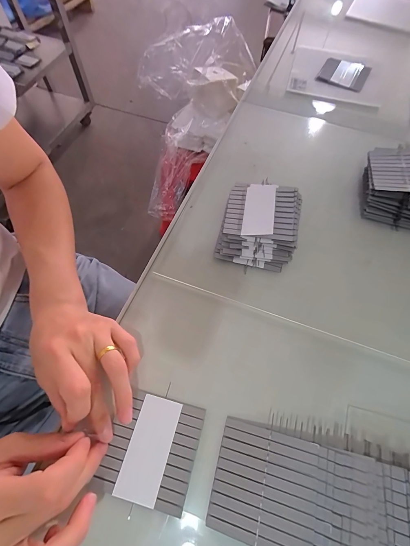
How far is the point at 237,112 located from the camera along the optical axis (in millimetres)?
441

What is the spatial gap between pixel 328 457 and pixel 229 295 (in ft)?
0.541

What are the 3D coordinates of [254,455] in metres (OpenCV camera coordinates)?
(0.042, 0.155, 0.229)

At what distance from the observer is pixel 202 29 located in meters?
0.603

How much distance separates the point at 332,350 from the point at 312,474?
111 millimetres

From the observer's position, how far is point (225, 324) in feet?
0.954

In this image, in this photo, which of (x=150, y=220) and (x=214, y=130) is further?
(x=150, y=220)

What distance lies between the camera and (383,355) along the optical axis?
0.900ft

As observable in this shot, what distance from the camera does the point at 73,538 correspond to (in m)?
0.177

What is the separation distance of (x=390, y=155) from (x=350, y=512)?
15.62 inches

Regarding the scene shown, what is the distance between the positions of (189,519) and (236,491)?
0.041m

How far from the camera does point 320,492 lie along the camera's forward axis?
20.9 cm

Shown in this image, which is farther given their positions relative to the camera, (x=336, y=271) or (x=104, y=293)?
(x=104, y=293)

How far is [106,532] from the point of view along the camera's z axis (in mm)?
209

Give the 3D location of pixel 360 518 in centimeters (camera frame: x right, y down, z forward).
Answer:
(11.3, 18.0, 19.8)

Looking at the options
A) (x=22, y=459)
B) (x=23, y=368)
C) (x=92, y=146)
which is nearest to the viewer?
(x=22, y=459)

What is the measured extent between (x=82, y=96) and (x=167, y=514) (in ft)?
6.055

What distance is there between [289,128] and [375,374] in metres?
0.376

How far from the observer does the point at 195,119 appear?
2.644ft

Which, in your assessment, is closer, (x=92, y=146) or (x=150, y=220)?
(x=150, y=220)

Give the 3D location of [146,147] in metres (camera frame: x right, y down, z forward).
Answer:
(-0.336, -0.723, 1.555)

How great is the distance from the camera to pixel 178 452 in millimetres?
232

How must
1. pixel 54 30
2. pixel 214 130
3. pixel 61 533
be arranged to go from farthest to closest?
pixel 54 30, pixel 214 130, pixel 61 533
